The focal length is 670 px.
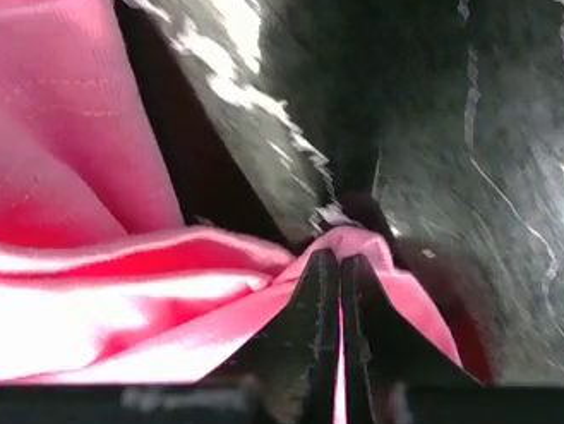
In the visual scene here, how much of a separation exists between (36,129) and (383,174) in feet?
0.214

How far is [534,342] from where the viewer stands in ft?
0.556

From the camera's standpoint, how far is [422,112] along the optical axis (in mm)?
124

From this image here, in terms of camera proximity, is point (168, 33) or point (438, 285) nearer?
point (168, 33)

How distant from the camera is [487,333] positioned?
169 millimetres

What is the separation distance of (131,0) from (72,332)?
0.243 feet

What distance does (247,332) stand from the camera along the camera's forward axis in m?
0.147

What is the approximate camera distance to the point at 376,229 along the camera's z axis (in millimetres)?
147

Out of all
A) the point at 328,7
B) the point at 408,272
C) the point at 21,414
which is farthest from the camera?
the point at 408,272

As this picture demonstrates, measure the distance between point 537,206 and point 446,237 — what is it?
0.021 metres

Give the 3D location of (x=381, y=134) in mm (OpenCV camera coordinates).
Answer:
(19, -15, 129)

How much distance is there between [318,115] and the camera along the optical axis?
5.01 inches

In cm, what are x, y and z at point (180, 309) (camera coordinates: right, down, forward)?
(-2.1, 2.1, 14.9)

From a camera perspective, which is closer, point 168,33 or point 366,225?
point 168,33

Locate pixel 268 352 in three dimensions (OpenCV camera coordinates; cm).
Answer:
(-0.2, 1.9, 9.2)

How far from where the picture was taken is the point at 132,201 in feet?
0.444

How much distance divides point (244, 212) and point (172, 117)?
27 millimetres

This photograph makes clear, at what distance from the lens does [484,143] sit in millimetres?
127

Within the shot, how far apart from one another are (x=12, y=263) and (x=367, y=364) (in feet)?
0.215

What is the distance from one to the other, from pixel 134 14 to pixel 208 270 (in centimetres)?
5.3

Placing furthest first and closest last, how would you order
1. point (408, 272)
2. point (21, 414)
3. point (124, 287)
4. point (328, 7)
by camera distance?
point (408, 272) > point (124, 287) > point (328, 7) > point (21, 414)

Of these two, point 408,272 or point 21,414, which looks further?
point 408,272

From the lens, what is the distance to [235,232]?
0.152m
